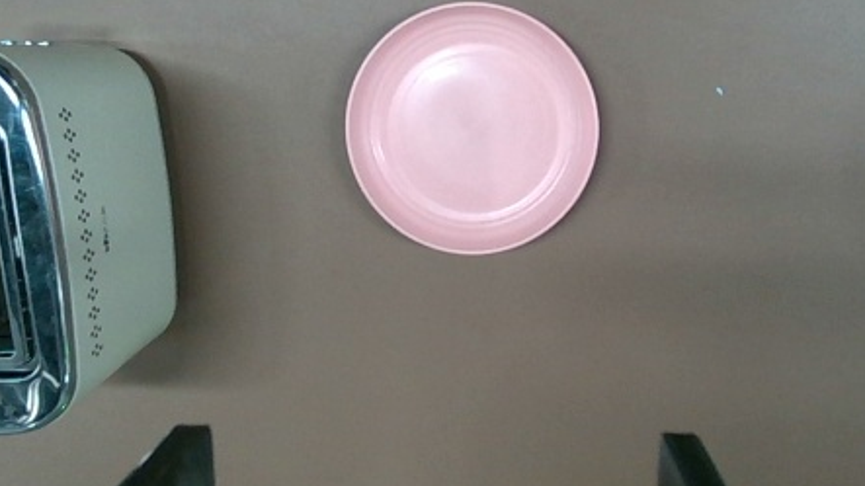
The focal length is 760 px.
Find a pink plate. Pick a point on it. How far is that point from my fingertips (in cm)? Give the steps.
Where the fingertips would meet: at (437, 474), depth: about 16.4 cm
Pink plate: at (471, 125), depth: about 61.2 cm
Ahead = object depth - fingertip depth = 61.2 - 16.4 = 44.8 cm
Right of the fingertips: about 0.0 cm
Down from the fingertips: about -11.2 cm
Total distance = sqrt(ahead^2 + right^2 + down^2) = sqrt(44.8^2 + 0.0^2 + (-11.2)^2) = 46.2 cm
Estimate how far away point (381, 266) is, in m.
0.634
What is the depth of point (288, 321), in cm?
64.5
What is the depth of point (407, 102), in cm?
61.1
